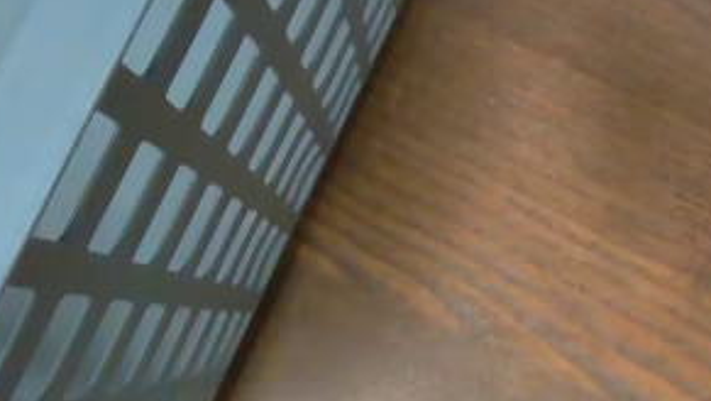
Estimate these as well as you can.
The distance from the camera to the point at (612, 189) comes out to 37 cm.
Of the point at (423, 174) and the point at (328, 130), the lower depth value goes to the point at (328, 130).
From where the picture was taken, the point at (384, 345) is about 38 cm away.
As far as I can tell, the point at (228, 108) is 22 cm from the camera.
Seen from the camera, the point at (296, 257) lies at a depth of 39 cm.
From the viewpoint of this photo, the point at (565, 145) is 38 cm away.
